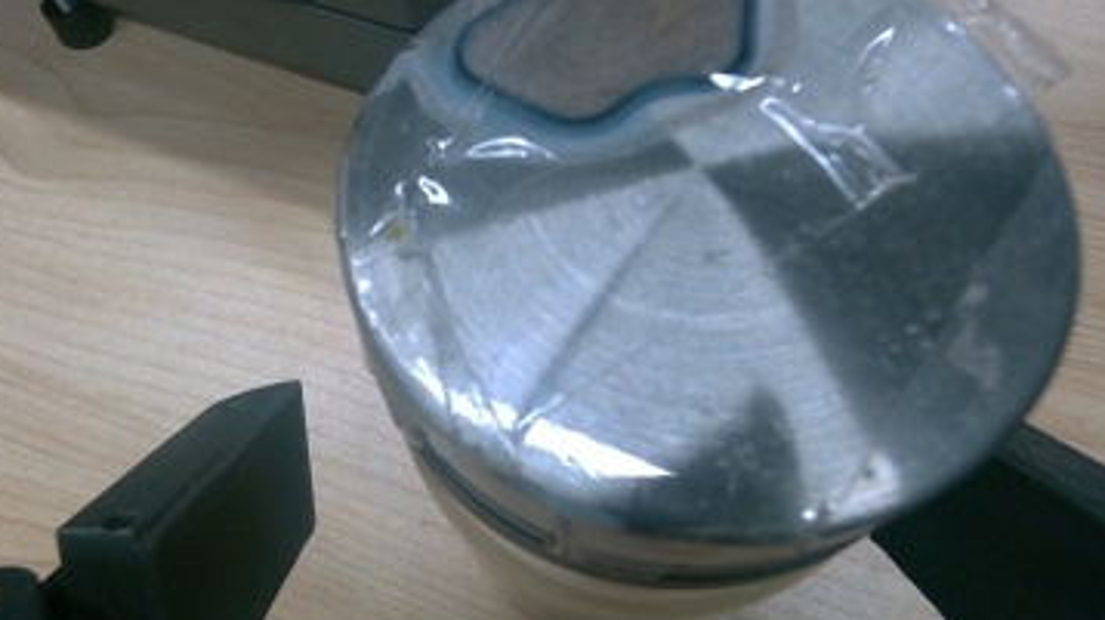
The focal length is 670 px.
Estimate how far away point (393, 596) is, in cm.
13.9
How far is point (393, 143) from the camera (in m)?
0.052
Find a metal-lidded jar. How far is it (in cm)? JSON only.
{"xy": [699, 291], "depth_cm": 4.6}
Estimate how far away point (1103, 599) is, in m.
0.062
